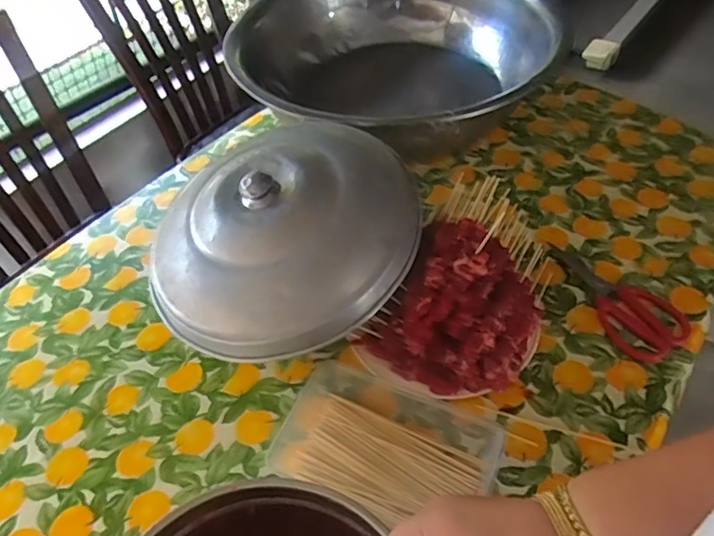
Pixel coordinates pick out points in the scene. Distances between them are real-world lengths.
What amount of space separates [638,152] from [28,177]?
1.304 m

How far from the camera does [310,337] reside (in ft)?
2.175

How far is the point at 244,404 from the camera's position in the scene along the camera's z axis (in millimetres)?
724

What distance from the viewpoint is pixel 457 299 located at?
682 millimetres

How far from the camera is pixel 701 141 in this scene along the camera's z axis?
3.399 ft

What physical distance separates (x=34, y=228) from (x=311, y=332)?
3.318 ft

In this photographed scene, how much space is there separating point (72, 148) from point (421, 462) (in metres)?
1.165

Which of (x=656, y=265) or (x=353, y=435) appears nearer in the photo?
(x=353, y=435)

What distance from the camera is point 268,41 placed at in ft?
3.551

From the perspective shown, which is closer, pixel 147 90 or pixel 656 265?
pixel 656 265

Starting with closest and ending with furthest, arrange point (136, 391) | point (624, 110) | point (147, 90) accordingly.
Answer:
1. point (136, 391)
2. point (624, 110)
3. point (147, 90)

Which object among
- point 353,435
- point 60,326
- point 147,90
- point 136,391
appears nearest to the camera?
point 353,435

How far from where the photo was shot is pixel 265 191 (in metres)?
0.691

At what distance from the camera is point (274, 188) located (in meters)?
0.694

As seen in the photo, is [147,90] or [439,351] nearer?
[439,351]

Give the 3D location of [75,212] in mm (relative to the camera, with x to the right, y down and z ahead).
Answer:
(-709, -140, 1421)

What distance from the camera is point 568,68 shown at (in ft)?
8.020

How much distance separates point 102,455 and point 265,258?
31.7 centimetres

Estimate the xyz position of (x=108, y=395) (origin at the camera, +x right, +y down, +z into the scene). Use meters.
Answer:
(-0.328, 0.168, 0.746)

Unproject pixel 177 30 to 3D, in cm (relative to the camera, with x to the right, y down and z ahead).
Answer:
(-49.0, -64.6, 154.4)

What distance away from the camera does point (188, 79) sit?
160.2 cm

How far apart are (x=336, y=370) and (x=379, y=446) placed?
0.117 metres

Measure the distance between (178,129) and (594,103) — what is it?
1.072 metres
